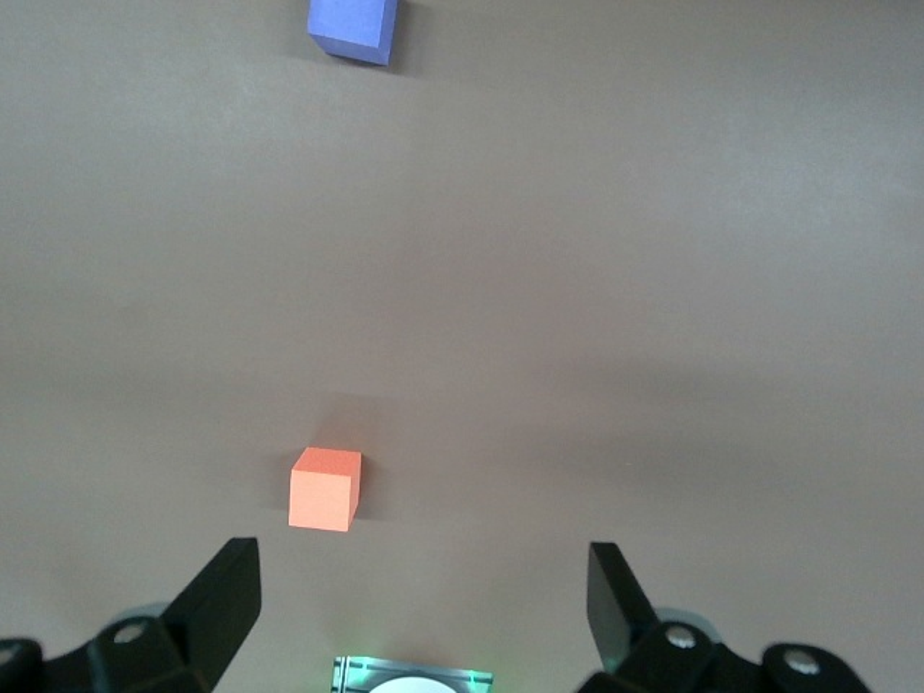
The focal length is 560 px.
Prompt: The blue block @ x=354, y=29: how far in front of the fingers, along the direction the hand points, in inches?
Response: Roughly 12.8 in ahead of the tips.

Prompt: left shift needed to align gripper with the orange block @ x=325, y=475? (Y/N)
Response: Y

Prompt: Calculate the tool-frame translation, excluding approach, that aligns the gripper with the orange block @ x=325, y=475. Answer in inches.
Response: It's 5.0 in left and 4.4 in down in the gripper's frame.

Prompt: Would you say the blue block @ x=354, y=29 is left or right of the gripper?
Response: Confirmed: left.

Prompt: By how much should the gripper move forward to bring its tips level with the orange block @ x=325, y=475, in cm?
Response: 38.5 cm forward.

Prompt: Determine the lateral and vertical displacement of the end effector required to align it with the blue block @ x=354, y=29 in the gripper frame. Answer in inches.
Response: To center the blue block @ x=354, y=29 on the tool axis, the gripper moves 3.0 in left and 11.2 in up.

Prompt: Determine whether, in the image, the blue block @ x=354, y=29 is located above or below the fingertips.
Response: The blue block @ x=354, y=29 appears above the fingertips in the image.

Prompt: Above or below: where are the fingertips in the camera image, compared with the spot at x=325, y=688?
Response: In the camera image, the fingertips are above the spot at x=325, y=688.

